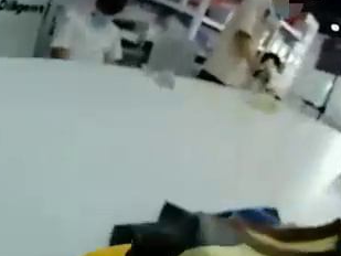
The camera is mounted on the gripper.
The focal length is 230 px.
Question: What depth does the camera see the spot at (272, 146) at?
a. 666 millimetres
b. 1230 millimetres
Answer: a.

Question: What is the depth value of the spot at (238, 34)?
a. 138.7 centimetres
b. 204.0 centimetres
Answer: a.

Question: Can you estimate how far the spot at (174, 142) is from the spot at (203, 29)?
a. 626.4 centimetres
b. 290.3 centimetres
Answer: b.

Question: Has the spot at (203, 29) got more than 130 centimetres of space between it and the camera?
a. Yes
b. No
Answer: a.

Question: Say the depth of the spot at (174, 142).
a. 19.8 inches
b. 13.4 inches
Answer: a.

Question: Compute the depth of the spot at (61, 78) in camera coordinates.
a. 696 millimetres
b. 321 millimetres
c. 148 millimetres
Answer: a.

